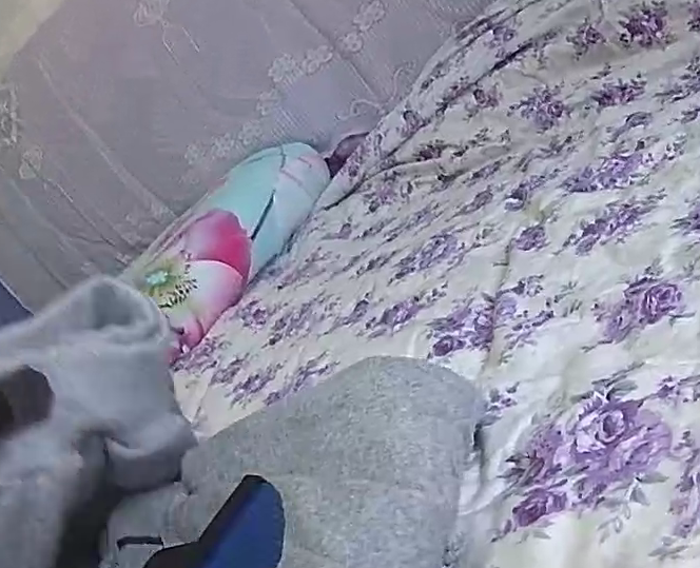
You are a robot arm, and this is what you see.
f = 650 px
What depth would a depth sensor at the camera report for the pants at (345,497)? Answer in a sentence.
The camera is 200 mm from the pants at (345,497).

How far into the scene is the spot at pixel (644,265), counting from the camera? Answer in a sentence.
It's about 288 mm away.

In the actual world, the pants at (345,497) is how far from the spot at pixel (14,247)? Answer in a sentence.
It's about 1381 mm.

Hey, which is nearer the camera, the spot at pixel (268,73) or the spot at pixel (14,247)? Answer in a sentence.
That would be the spot at pixel (268,73).

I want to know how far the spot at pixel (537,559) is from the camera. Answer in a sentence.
Its depth is about 176 mm.

